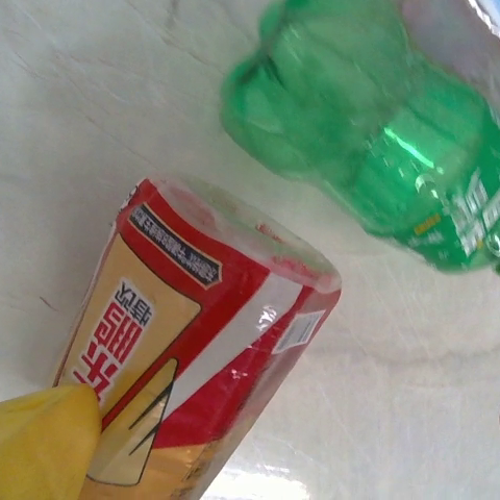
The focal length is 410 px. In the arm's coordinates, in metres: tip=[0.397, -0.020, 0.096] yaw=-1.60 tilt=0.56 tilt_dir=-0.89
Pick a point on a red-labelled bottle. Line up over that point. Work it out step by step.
Red-labelled bottle: at (178, 345)
Going straight down, the gripper lands at: (214, 324)
Gap right in the picture ≈ -0.026 m
Gap up in the picture ≈ 0.017 m (measured parallel to the ground, though from here the point appears below the landing spot)
Picture right, in the arm's axes = (cos(yaw), sin(yaw)) = (cos(-1.60), sin(-1.60)) = (-0.029, -1.000)
Picture up, in the arm's axes = (-sin(yaw), cos(yaw)) = (1.000, -0.029)
Move = gap right × picture right + gap up × picture up = -0.026 × (-0.029, -1.000) + 0.017 × (1.000, -0.029) = (0.018, 0.026) m
Target = tip + move = (0.397, -0.020) + (0.018, 0.026) = (0.415, 0.006) m
Length of the move = √(0.018² + 0.026²) = 0.032 m
Lined up before moving (within 0.02 m)? 0.032 ≥ 0.02, so no
